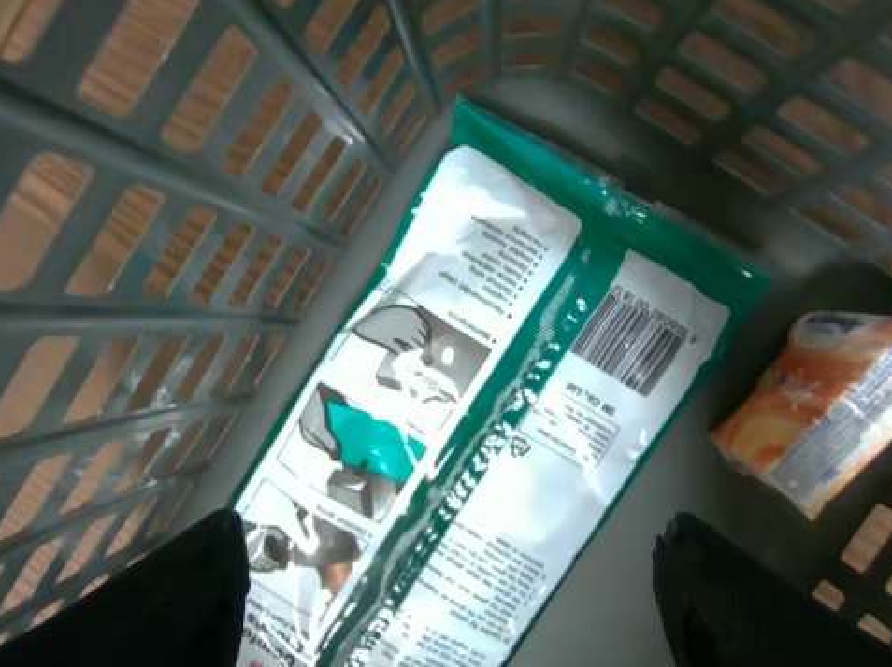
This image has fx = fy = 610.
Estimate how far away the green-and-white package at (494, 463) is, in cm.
24.8
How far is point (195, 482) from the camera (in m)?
0.250
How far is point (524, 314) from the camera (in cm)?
23.6
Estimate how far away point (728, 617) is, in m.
0.072
